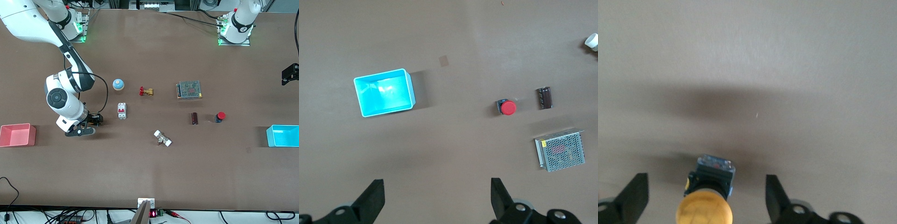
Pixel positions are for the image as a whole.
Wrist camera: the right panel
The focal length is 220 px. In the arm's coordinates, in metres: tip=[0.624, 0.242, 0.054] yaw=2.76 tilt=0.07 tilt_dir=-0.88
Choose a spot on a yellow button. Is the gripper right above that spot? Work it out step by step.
Yellow button: pixel (708, 204)
Where the gripper would land: (708, 181)
Error right in the image ~ 0.002 m
Error up in the image ~ -0.006 m
Image right, in the arm's axes = (cos(yaw), sin(yaw)) = (cos(2.76), sin(2.76)) = (-0.928, 0.372)
Image up, in the arm's axes = (-sin(yaw), cos(yaw)) = (-0.372, -0.928)
Move = error right * image right + error up * image up = 0.002 * (-0.928, 0.372) + (-0.006) * (-0.372, -0.928) = (0.000, 0.006) m
New position = tip + move = (0.624, 0.242) + (0.000, 0.006) = (0.624, 0.248) m
Distance to move = sqrt(0.000**2 + 0.006**2) = 0.006 m
Lined up (within 0.02 m)? 0.006 < 0.02, so yes
